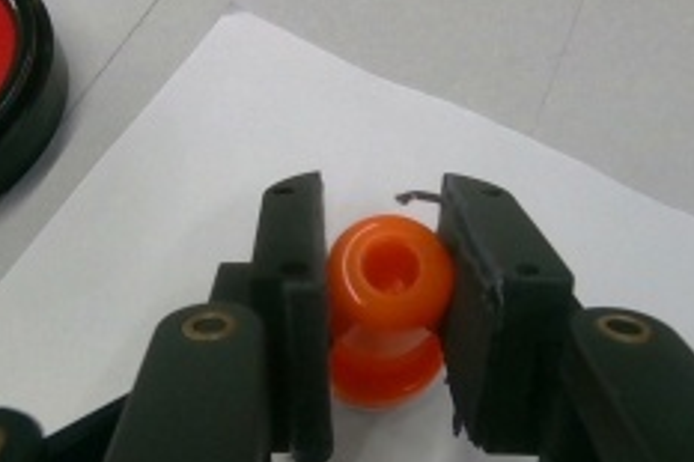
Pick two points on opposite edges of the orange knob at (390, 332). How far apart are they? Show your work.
Real span ≈ 3.1 cm
Endpoints: (390, 216), (390, 403)
Span in pixels = 403 − 216 = 187 px
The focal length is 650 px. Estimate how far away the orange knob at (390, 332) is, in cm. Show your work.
Distance from the camera = focal length × real span ÷ span in pixels = 650 × 3.1 ÷ 187 = 10.8 cm
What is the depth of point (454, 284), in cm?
9.9
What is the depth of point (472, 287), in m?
0.09
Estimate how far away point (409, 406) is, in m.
0.11
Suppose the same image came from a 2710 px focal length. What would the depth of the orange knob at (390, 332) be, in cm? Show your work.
Distance from the camera = focal length × real span ÷ span in pixels = 2710 × 3.1 ÷ 187 = 44.9 cm
